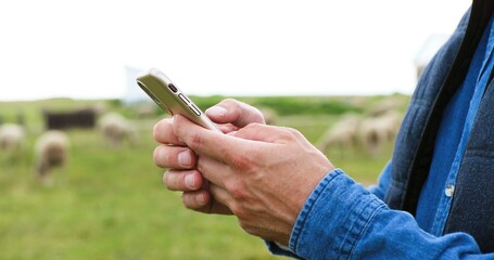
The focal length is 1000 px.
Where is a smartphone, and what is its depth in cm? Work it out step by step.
Location: (172, 98)
Opposite edges: (139, 74), (219, 131)
Span in pixels = √((219 − 139)² + (131 − 74)²) = 98 px
Actual span ≈ 9.3 cm
Distance from the camera = focal length × actual span / span in pixels = 1000 × 9.3 / 98 = 94.9 cm
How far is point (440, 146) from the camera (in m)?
1.030
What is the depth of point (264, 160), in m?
0.878
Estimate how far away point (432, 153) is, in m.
1.043
